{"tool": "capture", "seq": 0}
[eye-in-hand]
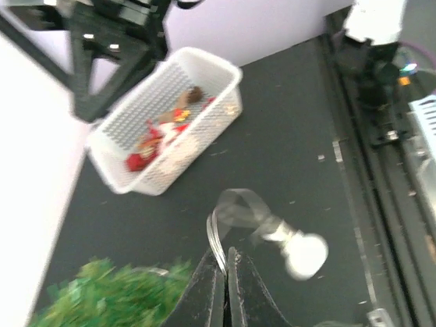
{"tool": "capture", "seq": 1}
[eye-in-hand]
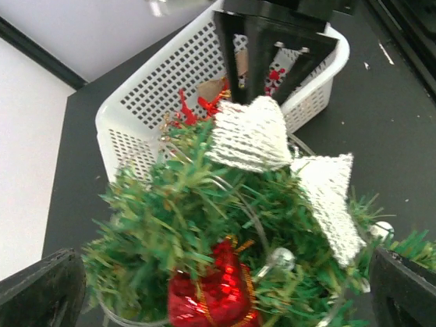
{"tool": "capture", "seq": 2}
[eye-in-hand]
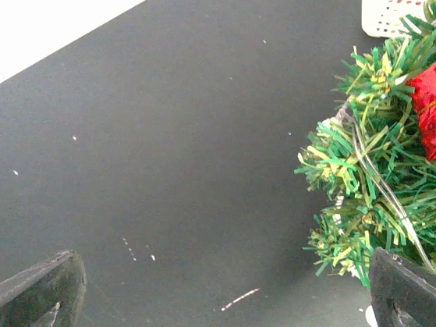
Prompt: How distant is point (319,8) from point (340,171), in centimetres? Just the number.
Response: 45.2

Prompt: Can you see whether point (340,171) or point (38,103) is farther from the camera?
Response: point (38,103)

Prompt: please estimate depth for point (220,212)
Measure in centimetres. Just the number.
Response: 34.7

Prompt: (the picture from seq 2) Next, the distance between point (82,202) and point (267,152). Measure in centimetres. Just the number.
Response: 23.2

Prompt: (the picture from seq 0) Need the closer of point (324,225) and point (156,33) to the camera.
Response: point (156,33)

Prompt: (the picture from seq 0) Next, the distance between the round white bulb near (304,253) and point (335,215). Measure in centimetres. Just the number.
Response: 7.8

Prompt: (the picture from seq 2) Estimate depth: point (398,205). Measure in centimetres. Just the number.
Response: 11.2

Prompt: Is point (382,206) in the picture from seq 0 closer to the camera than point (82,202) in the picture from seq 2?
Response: Nope.

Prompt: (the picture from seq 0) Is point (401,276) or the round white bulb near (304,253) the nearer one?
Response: point (401,276)

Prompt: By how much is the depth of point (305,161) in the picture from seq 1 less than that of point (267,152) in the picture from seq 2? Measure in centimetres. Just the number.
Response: 19.0

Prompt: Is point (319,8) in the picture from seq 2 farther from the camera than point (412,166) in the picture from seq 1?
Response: Yep.

